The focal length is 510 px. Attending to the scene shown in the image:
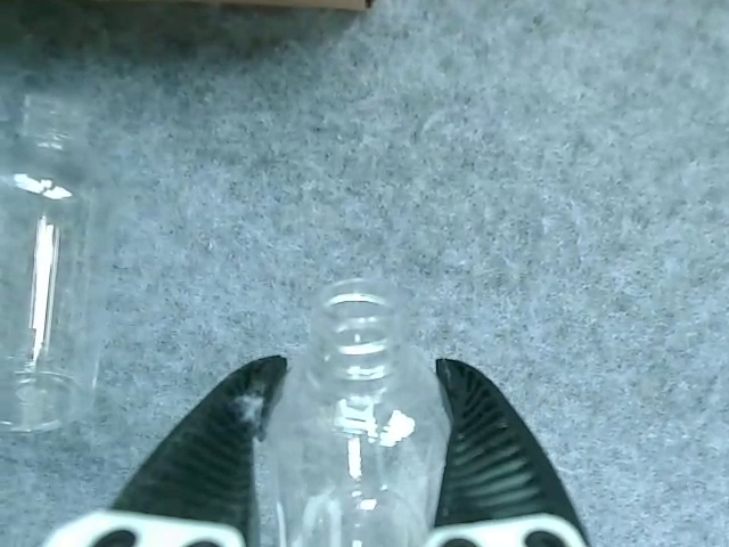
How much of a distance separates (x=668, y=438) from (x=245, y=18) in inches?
9.40

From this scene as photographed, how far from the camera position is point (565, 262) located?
0.201 meters

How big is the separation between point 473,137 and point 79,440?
0.667ft

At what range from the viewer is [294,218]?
19.2cm

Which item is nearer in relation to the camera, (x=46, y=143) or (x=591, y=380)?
(x=46, y=143)

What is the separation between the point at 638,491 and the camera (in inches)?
9.22

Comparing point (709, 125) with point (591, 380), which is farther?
point (591, 380)

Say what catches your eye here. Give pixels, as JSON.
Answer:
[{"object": "clear bottle", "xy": [359, 399]}]

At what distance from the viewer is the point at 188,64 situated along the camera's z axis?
0.176 m

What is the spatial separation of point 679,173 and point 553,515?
0.528ft

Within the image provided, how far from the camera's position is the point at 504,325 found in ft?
0.681

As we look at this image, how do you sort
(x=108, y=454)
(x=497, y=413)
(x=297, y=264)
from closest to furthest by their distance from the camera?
1. (x=497, y=413)
2. (x=297, y=264)
3. (x=108, y=454)

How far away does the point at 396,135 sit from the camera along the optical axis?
18.5 cm

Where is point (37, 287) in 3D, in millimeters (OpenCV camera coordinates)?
(-130, 5, 197)

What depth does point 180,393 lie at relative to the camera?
21.3 cm

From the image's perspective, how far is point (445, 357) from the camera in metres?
0.211

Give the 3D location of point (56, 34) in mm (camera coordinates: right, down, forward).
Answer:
(-108, -80, 172)
